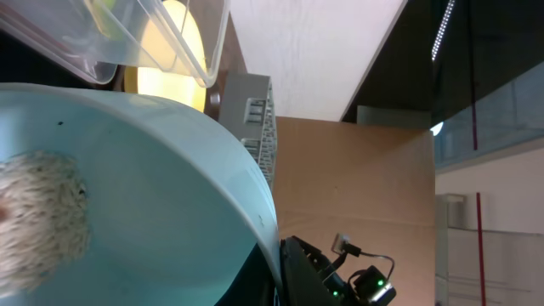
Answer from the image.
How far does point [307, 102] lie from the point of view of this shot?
About 1.063 m from the camera.
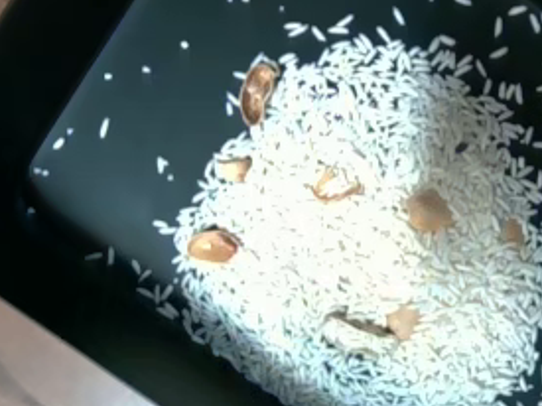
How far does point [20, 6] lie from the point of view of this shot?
About 0.210 m from the camera.
